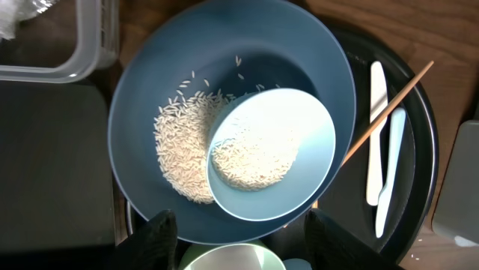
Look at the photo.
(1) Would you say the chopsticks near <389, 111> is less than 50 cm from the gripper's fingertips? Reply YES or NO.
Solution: YES.
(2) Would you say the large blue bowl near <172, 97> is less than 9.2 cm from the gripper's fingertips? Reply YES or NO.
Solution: NO.
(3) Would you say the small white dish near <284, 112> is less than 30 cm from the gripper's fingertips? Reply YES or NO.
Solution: YES.
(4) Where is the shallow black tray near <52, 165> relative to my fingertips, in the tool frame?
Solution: 16.8 cm to the left, 4.5 cm down, 10.9 cm forward.
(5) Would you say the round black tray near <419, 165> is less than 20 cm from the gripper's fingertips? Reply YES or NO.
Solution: NO.
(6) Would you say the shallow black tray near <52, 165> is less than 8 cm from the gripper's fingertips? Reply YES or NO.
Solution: NO.
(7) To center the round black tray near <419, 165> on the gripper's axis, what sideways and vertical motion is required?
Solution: 22.9 cm to the right, 9.8 cm down.
